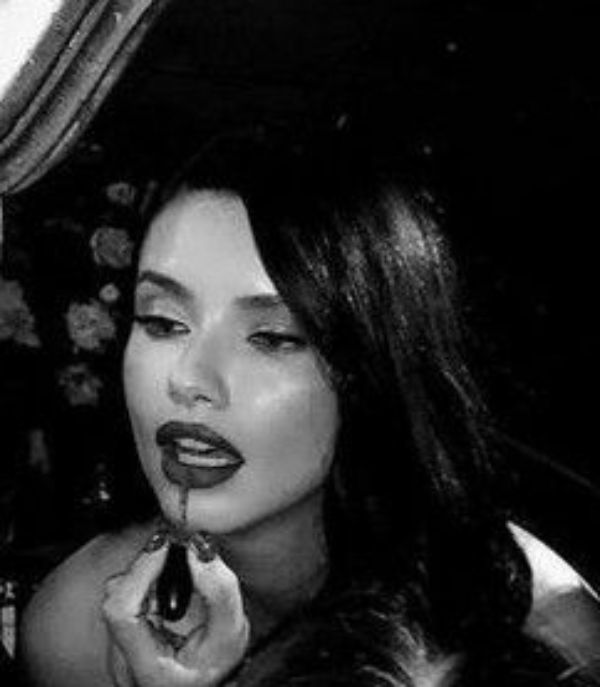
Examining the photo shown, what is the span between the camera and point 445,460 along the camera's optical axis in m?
0.92

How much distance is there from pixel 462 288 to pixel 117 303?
0.62 feet

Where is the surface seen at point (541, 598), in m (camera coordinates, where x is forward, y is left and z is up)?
(0.91, -0.11, -0.12)

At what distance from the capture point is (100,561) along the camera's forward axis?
103 cm

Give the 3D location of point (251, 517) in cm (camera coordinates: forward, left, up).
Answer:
(98, 2, -8)

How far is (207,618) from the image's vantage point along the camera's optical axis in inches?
39.7

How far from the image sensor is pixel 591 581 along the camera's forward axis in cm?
90

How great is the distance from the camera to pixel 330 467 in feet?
3.11

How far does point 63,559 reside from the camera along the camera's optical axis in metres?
1.04

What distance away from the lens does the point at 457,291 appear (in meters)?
0.89

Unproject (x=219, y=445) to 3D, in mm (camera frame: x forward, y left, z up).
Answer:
(967, 39, -49)

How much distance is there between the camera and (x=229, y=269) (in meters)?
0.94

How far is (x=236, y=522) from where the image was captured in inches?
38.6
